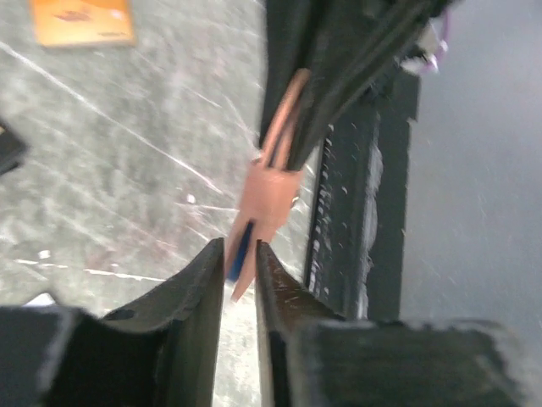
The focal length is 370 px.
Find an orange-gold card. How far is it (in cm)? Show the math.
Location: (72, 21)
Edge pixels: (35, 23), (132, 23)
Apparent span = 132 - 35 = 97 px
True span ~ 8.9 cm
Depth = focal length * true span / apparent span = 370 * 8.9 / 97 = 33.9 cm
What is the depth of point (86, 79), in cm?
35.8
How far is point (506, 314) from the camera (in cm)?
48.4
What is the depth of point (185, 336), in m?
0.064
